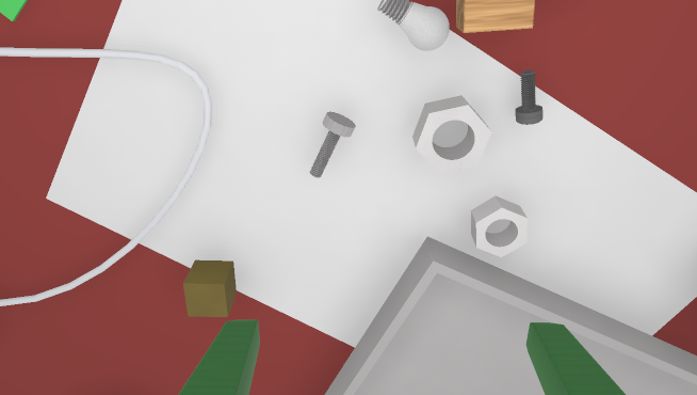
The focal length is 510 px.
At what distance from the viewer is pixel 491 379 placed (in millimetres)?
402

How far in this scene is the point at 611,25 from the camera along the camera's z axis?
0.934ft

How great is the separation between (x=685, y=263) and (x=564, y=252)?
3.34 inches

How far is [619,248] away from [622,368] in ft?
0.36

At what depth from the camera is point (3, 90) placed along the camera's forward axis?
0.31 meters

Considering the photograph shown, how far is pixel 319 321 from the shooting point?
15.09 inches

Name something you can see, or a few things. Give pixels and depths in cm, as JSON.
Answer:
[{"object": "block", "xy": [495, 9], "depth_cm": 25.9}, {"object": "bolt", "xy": [331, 139], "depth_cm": 30.4}, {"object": "bulb", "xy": [417, 20], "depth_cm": 26.6}, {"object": "nut", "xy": [458, 152], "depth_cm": 30.8}]

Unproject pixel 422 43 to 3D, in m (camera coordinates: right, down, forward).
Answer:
(0.040, -0.083, 0.270)

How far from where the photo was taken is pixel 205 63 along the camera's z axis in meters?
0.30

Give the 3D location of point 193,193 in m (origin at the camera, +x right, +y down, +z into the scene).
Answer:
(-0.103, -0.003, 0.337)

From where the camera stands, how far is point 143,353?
0.40 metres

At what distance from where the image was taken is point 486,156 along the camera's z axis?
32.1 centimetres

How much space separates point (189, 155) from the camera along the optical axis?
0.32 meters
